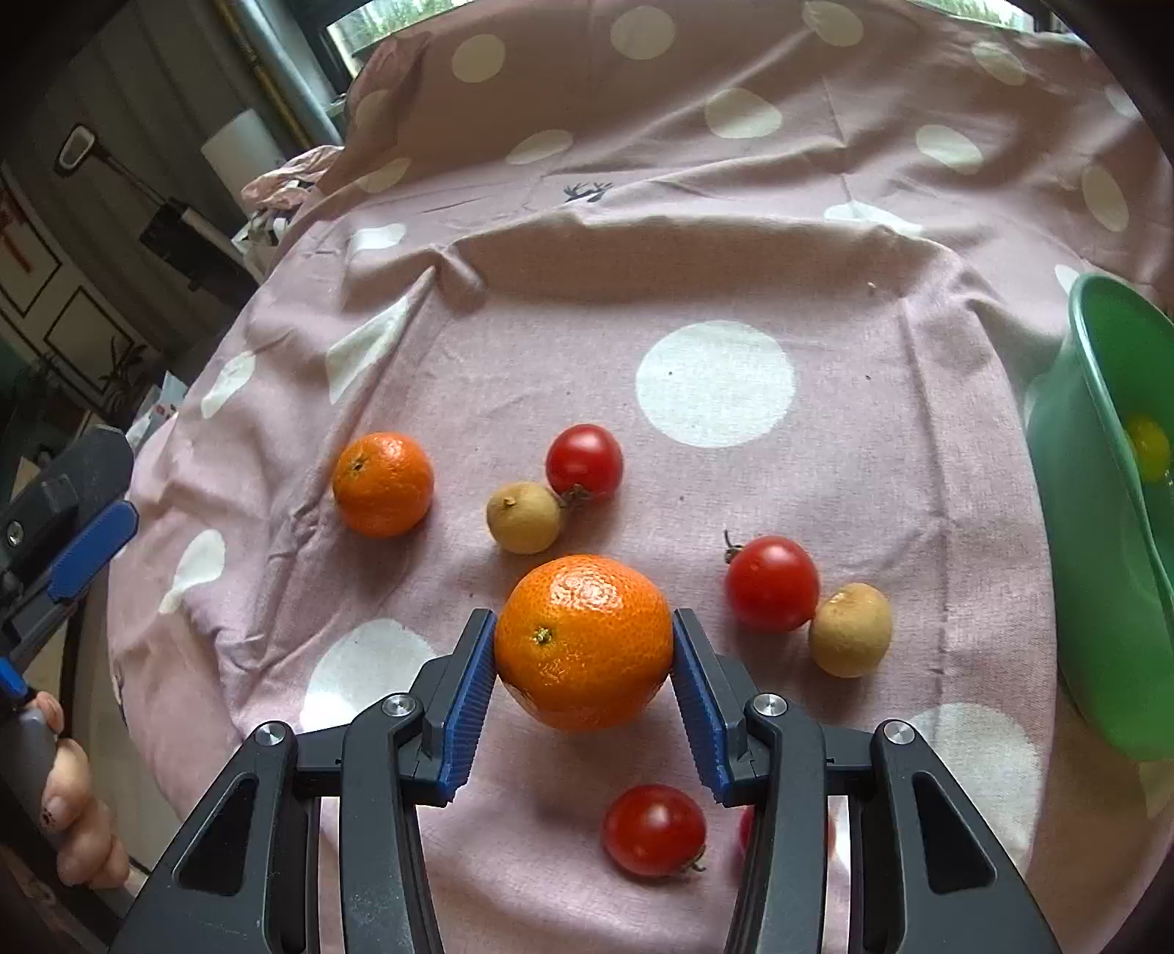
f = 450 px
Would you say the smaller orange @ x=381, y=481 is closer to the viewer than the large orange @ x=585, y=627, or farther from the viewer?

Farther.

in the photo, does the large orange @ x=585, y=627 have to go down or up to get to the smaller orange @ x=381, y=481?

Up.

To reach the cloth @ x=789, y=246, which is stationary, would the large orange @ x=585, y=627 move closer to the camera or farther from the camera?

Farther.

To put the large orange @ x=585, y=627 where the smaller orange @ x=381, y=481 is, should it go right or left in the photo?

Left.

